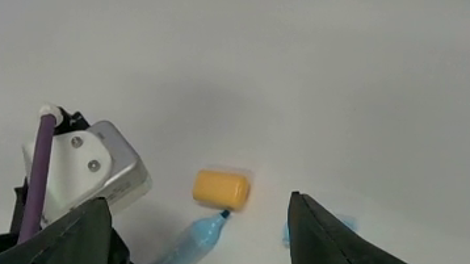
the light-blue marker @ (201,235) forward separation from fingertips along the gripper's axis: 10.5 centimeters
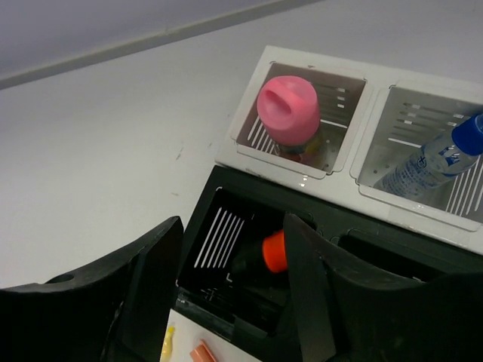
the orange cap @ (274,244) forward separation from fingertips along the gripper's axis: 3.1 centimeters
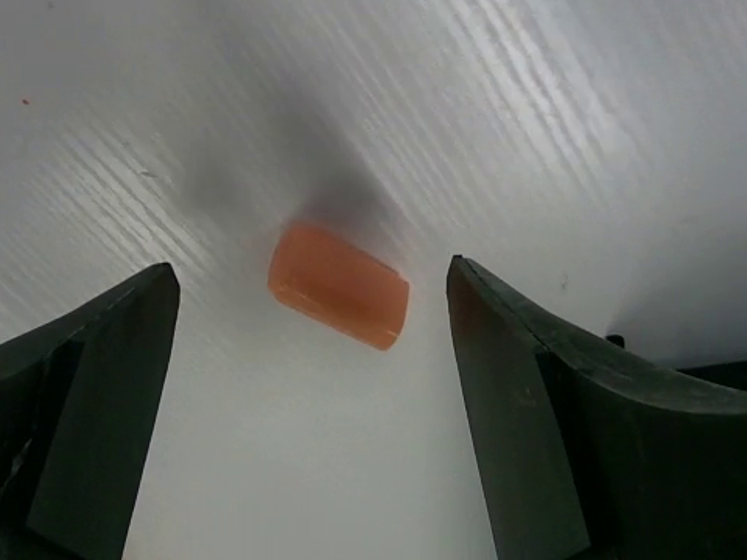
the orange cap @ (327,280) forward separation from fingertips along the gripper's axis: 1.3 centimeters
